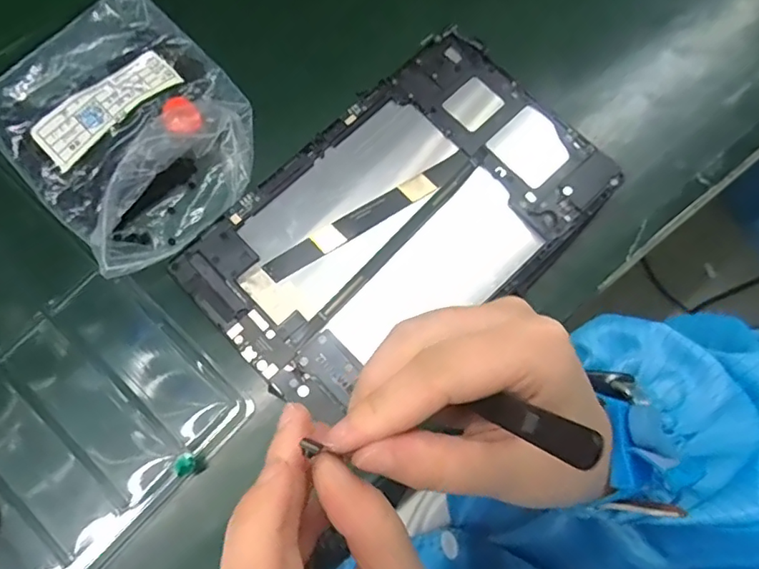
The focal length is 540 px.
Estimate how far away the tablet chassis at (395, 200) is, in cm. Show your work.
Edge pixels: (248, 366), (544, 108)
True span ≈ 23.2 cm
Apparent span = √((544 − 248)² + (366 − 108)²) = 393 px
Distance from the camera = focal length × true span / apparent span = 540 × 23.2 / 393 = 31.9 cm
